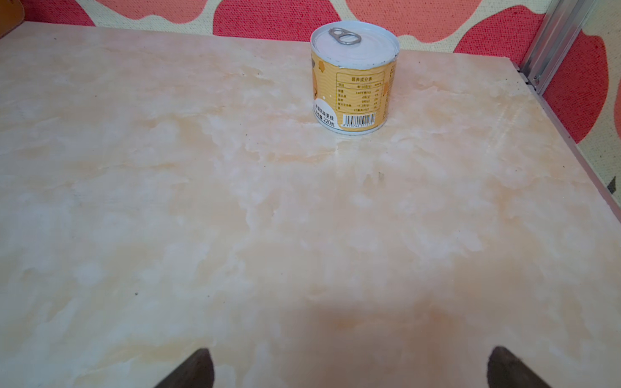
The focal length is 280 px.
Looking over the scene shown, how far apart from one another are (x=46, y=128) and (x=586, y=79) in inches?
21.67

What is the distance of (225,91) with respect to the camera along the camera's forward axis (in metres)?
0.310

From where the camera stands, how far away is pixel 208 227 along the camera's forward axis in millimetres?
204

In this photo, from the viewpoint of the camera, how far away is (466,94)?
30.1 centimetres

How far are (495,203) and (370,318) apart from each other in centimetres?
13.6

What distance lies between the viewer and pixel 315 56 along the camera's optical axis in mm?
234

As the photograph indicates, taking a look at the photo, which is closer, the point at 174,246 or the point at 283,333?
the point at 283,333

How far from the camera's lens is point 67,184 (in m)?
0.233

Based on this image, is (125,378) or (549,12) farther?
(549,12)

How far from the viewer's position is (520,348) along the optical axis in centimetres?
14.4

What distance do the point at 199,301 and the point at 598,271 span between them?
26.2 cm

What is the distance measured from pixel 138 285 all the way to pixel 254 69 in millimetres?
244

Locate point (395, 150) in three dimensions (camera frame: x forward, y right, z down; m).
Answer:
(0.248, 0.078, -0.037)

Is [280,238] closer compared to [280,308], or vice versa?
[280,308]

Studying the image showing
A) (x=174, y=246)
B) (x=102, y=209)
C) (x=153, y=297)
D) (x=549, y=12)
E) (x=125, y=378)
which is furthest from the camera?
(x=549, y=12)

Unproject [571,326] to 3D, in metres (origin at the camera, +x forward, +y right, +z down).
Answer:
(0.150, 0.158, 0.075)

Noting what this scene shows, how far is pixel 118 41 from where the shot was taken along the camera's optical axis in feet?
1.233

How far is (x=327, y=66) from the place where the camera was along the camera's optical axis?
228mm

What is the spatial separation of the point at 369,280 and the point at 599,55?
1.211 feet

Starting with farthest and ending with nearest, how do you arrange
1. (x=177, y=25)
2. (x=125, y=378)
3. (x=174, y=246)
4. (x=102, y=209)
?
(x=177, y=25), (x=102, y=209), (x=174, y=246), (x=125, y=378)

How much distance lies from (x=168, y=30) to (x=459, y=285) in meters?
0.470

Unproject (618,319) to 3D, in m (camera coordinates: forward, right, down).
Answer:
(0.150, 0.191, 0.073)

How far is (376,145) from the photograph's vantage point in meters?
0.253
